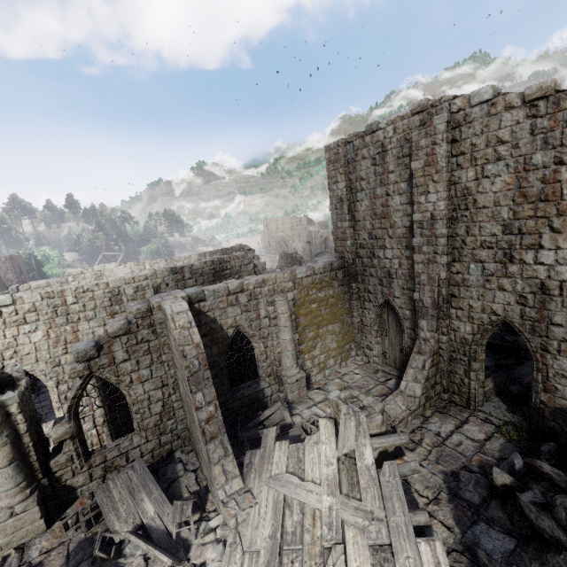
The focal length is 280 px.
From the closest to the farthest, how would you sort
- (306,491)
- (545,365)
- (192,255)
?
(306,491)
(545,365)
(192,255)

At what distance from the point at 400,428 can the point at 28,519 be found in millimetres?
12322

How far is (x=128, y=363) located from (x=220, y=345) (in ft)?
11.1

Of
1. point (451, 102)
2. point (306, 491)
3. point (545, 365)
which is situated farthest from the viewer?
point (451, 102)

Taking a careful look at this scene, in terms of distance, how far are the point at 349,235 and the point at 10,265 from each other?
3991 cm

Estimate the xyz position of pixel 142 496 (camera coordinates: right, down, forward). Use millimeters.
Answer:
(-4334, 6535, 8695)

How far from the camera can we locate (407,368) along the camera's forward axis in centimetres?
1191

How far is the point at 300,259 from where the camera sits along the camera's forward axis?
112 ft

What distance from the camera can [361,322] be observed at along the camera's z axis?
628 inches

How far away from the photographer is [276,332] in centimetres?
1303

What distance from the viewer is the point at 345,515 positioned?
665 cm

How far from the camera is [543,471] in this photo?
773 cm

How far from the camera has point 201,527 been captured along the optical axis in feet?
26.8

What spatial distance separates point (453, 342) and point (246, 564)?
10.2 m

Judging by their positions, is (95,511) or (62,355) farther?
(62,355)

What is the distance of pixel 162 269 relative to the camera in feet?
46.8

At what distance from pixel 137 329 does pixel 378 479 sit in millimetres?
8772

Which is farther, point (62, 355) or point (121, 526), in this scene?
point (62, 355)

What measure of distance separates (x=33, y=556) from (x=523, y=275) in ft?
55.2

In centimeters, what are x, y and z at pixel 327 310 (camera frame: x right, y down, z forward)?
(230, 142, 1487)

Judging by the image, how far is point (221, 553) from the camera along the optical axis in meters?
6.94

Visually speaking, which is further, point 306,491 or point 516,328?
point 516,328

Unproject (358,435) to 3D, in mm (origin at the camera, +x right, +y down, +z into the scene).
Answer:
(2164, 4392, 8195)
